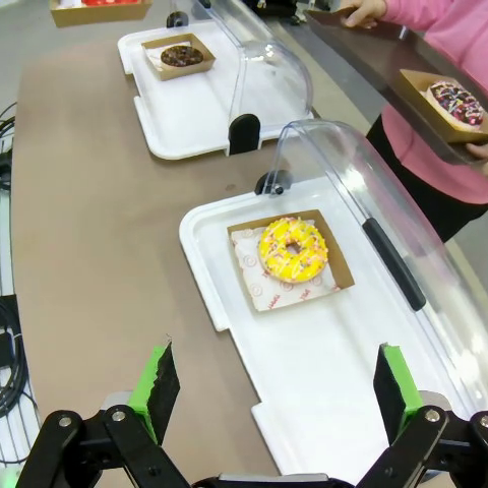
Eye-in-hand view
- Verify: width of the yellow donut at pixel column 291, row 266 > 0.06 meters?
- Yes
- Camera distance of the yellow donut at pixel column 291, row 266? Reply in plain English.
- It's roughly 0.481 meters from the lens.
